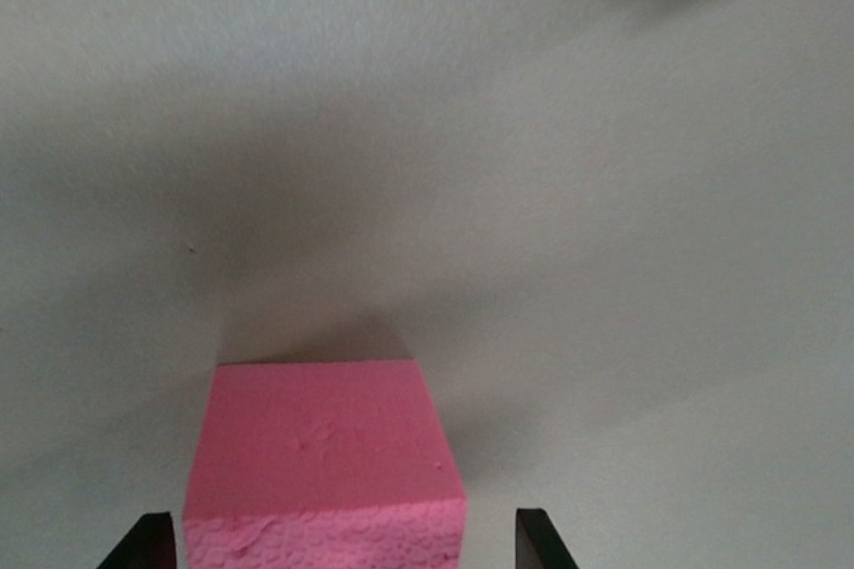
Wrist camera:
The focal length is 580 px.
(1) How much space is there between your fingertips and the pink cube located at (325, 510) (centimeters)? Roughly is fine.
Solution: 5 centimeters.
